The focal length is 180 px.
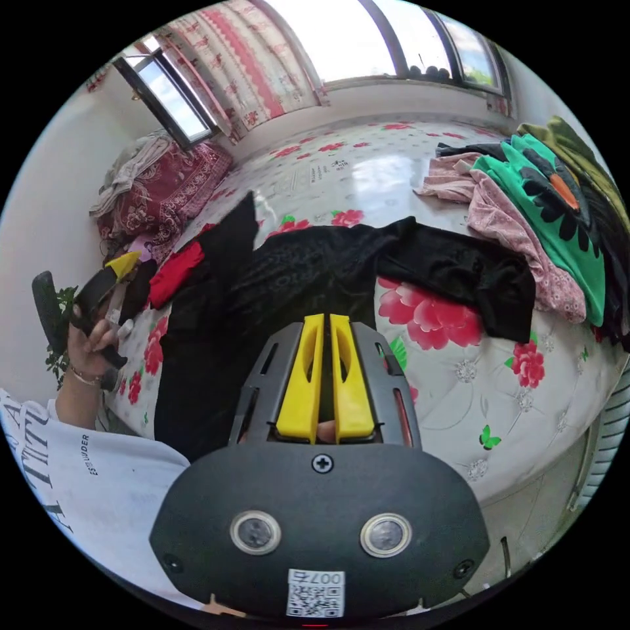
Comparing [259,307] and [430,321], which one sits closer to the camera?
[430,321]

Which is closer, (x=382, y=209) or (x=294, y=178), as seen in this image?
(x=382, y=209)

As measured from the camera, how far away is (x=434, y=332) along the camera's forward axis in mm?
239

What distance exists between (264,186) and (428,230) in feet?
2.46

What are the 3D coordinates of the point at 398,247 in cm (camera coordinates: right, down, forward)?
(15.5, -14.0, 31.1)

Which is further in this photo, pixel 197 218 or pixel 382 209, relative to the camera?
pixel 197 218

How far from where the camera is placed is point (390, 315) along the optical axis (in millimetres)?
273

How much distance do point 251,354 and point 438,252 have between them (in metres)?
0.40

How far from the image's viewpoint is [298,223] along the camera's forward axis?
462 millimetres

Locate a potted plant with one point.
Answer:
[66,296]

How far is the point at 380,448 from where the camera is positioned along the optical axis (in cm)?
4.7

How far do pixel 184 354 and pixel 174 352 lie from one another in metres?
0.06

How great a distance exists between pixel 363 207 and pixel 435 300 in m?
0.31

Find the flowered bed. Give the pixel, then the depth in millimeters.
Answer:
(459, 380), 199 millimeters

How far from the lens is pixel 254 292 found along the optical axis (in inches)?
15.28

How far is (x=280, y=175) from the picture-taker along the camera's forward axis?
70.5 centimetres

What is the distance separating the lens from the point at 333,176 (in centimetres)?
54.3

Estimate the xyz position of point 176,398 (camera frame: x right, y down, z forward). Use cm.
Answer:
(-33.4, 18.3, 34.4)

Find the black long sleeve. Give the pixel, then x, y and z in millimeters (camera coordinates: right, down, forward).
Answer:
(295, 275), at (-43, -93, 370)

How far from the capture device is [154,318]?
0.55 m
